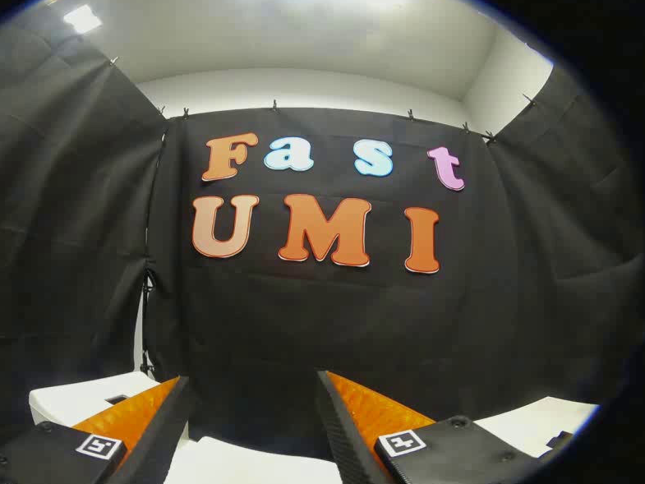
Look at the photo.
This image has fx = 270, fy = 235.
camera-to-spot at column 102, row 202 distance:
882 millimeters.
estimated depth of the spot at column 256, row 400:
1045 millimeters.
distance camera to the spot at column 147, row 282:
1194 millimeters.
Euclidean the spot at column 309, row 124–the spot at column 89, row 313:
1597 millimeters.
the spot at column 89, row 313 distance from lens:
800 millimeters.
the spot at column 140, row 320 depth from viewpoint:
1137 millimeters.
